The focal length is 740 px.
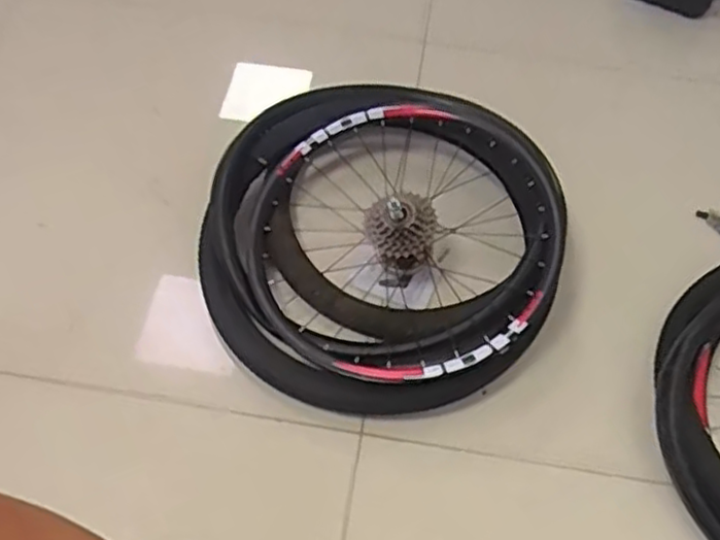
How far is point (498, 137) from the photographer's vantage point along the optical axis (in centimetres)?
113.8

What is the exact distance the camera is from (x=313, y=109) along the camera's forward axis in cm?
122.9

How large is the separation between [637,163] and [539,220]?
284mm

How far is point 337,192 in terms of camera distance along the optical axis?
125.8cm

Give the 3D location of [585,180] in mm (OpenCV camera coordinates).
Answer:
(371, -147, 1217)

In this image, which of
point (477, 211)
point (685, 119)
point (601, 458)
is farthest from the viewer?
point (685, 119)

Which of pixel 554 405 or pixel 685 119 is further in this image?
pixel 685 119

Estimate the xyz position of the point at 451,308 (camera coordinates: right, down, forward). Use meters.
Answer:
(0.135, 0.057, 1.088)

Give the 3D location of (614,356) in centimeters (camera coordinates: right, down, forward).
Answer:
(37.1, 12.6, 107.9)

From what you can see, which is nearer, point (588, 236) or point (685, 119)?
point (588, 236)

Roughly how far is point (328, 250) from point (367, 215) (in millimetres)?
78

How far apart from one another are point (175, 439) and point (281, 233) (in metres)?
0.340

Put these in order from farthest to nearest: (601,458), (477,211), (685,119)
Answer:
(685,119)
(477,211)
(601,458)

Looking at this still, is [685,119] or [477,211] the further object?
[685,119]

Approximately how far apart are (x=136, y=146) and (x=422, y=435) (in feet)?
4.507

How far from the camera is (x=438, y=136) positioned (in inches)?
46.63

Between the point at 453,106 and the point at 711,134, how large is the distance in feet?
1.553

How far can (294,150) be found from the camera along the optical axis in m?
1.177

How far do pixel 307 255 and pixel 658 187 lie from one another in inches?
23.52

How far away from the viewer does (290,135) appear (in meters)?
1.204

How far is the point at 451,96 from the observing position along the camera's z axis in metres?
1.222

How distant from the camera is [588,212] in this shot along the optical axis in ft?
3.896

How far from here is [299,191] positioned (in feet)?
3.911
